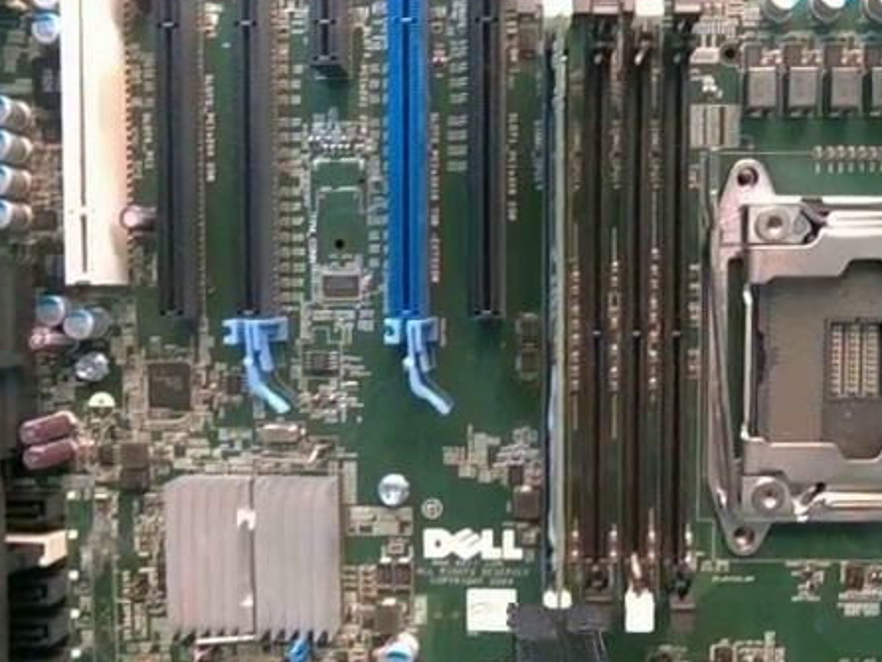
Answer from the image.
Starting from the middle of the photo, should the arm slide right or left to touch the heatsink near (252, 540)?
Left
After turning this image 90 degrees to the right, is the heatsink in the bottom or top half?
Top
